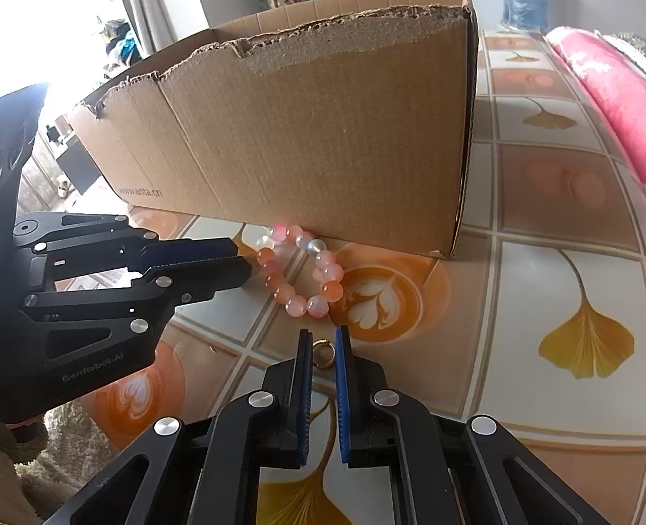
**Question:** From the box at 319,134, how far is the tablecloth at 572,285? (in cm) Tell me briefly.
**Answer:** The straight-line distance between the box at 319,134 and the tablecloth at 572,285 is 14cm.

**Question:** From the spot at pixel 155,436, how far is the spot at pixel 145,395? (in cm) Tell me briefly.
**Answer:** The straight-line distance between the spot at pixel 155,436 and the spot at pixel 145,395 is 9cm.

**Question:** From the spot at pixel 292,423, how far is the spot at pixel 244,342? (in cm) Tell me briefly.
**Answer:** The straight-line distance between the spot at pixel 292,423 and the spot at pixel 244,342 is 7cm.

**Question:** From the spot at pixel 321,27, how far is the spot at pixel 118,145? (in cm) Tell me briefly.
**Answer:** The straight-line distance between the spot at pixel 321,27 and the spot at pixel 118,145 is 18cm.

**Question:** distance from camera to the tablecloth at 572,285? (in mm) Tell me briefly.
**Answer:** Seen from the camera, the tablecloth at 572,285 lies at a depth of 115mm.

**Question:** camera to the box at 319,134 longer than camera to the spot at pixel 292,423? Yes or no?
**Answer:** yes

